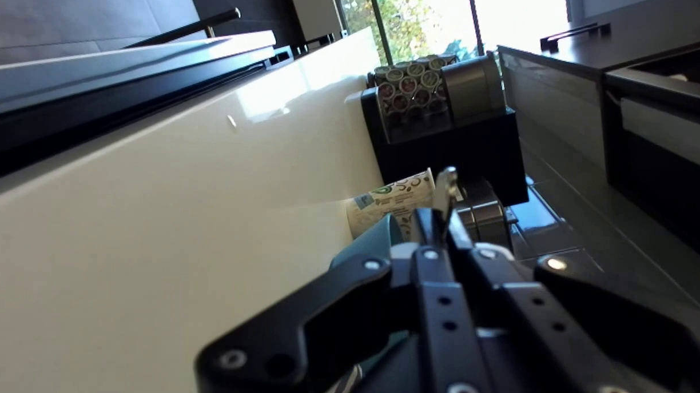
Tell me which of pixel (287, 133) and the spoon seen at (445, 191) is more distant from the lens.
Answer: It's pixel (287, 133).
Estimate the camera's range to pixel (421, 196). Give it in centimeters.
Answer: I'd estimate 50.1 cm.
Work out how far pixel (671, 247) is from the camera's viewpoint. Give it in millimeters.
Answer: Depth: 1009 mm.
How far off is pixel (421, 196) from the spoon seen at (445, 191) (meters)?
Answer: The distance is about 0.354 m.
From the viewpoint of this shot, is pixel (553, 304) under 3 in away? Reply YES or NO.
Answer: NO
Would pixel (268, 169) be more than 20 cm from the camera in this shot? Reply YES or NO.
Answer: YES
